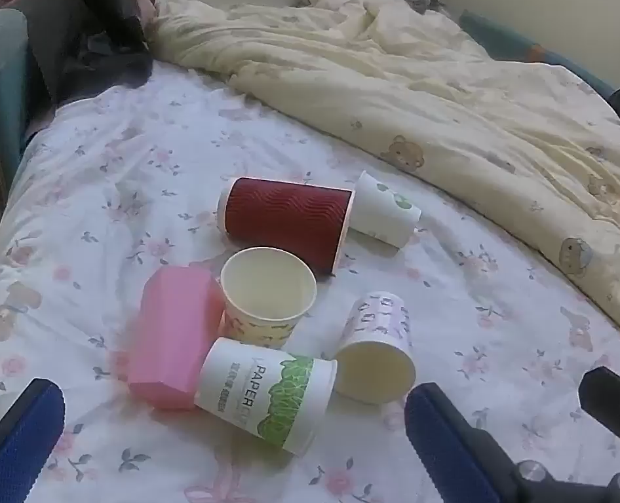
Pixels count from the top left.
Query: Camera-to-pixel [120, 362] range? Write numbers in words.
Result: two hundred eighty-five millimetres
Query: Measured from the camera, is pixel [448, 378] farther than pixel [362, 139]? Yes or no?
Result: no
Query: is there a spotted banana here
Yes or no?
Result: no
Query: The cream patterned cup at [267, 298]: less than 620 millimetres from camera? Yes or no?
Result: yes
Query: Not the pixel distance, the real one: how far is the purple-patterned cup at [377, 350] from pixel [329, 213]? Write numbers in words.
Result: one hundred forty-three millimetres
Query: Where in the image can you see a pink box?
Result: [174, 337]
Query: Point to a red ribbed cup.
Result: [287, 223]
